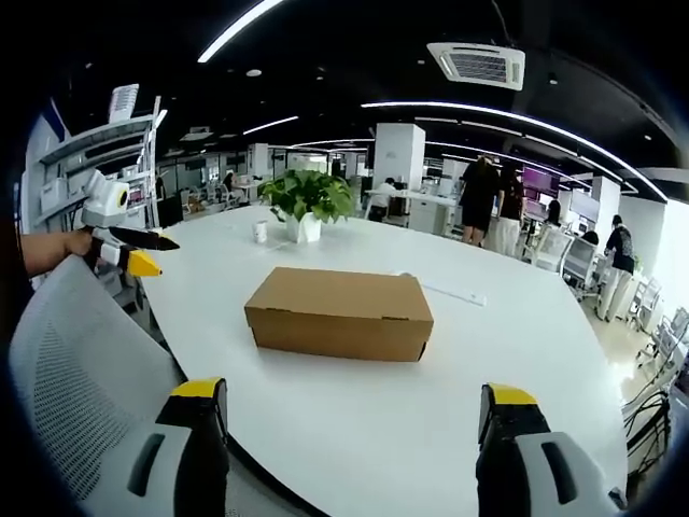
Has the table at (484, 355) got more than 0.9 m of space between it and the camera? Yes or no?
No
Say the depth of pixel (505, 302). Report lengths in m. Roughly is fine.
Pixel (505, 302) is at a depth of 0.6 m.
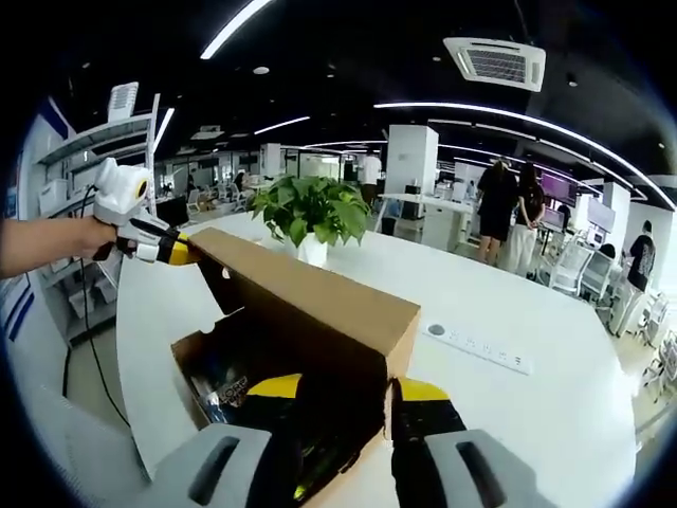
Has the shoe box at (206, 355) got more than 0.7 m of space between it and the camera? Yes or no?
No
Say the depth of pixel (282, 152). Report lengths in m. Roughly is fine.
Pixel (282, 152) is at a depth of 5.8 m.
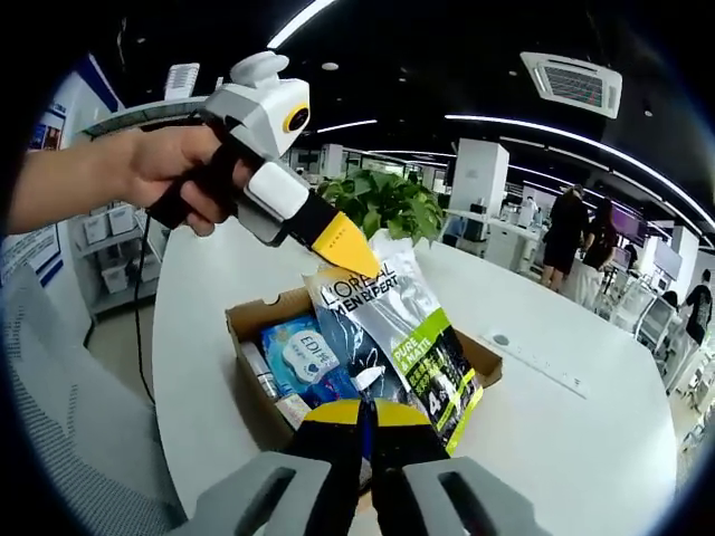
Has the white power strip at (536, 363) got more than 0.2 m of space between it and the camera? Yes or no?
Yes
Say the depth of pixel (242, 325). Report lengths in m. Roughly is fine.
Pixel (242, 325) is at a depth of 0.3 m.
